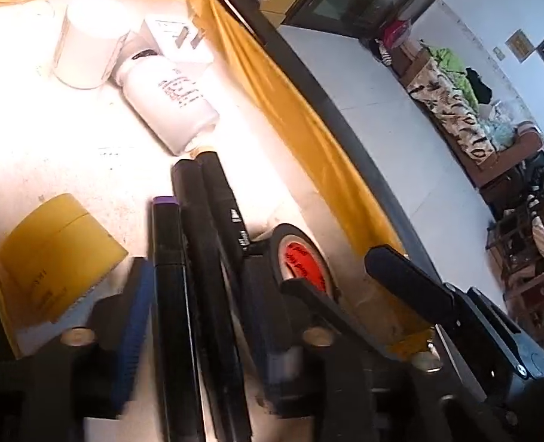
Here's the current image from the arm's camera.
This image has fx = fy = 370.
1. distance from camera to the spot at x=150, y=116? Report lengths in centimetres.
18.5 centimetres.
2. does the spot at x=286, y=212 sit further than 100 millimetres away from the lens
Yes.
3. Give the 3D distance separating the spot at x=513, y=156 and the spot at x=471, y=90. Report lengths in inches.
34.4 inches.
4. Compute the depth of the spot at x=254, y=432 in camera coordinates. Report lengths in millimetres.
155 millimetres.
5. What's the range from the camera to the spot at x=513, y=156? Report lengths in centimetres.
318.1 centimetres.
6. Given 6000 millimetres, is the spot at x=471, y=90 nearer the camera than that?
Yes.
